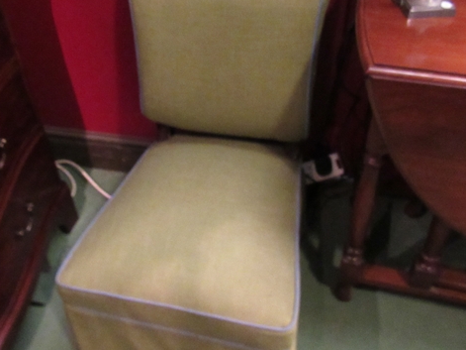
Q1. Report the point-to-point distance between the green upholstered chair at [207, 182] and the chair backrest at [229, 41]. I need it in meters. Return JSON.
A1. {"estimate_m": 0.30}

